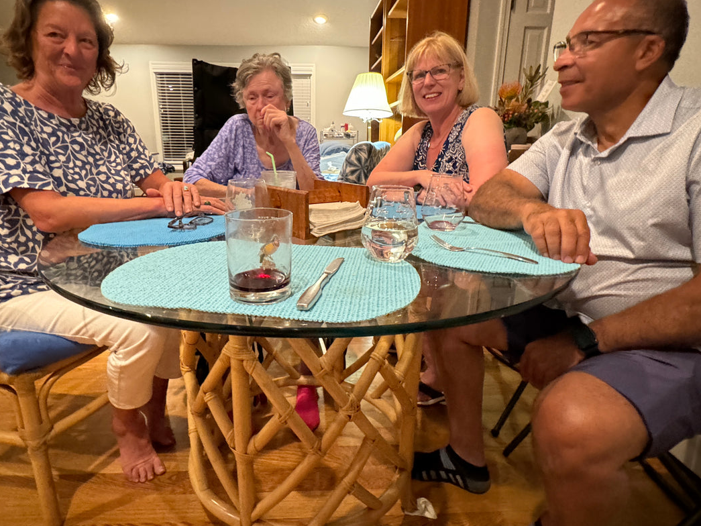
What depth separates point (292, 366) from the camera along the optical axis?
1399 millimetres

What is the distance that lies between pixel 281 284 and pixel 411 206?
33cm

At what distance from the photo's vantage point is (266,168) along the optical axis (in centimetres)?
191

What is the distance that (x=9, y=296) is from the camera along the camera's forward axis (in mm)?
1040

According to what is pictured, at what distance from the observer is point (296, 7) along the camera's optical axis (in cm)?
608

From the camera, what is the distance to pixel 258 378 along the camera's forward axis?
0.83 meters

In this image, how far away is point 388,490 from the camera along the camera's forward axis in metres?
1.10

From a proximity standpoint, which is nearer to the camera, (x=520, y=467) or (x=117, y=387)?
(x=117, y=387)

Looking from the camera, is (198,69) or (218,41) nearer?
(198,69)

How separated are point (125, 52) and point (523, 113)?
7340 millimetres

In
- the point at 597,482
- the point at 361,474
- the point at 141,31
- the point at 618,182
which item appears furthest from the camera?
the point at 141,31

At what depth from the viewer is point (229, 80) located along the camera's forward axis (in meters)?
4.01

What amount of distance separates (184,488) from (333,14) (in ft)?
22.0

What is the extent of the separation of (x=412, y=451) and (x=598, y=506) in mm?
389

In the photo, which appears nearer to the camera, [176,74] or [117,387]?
[117,387]

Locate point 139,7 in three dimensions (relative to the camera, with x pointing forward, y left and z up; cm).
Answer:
(587, 304, 366)

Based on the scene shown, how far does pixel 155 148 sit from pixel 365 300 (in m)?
8.22

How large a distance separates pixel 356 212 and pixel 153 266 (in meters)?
0.55

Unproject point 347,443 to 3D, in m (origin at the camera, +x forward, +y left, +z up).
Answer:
(1.47, 0.02, -0.60)

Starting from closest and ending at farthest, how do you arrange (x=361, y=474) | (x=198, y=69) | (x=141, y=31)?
(x=361, y=474)
(x=198, y=69)
(x=141, y=31)

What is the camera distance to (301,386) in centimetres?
153

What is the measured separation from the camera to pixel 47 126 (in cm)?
114

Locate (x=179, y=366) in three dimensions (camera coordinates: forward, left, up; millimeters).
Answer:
(1253, 507, -303)
